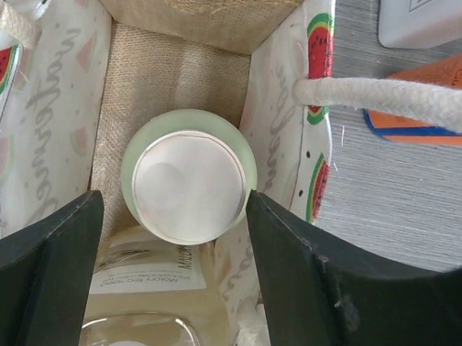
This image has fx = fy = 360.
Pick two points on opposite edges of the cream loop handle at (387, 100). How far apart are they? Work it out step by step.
Real size ≈ 1.0 cm
Edges: (385, 112), (391, 79)
Size in pixels = sqrt((391 - 385)^2 + (112 - 79)^2) = 34 px
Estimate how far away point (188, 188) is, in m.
0.14
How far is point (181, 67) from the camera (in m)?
0.29
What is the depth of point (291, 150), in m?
0.19
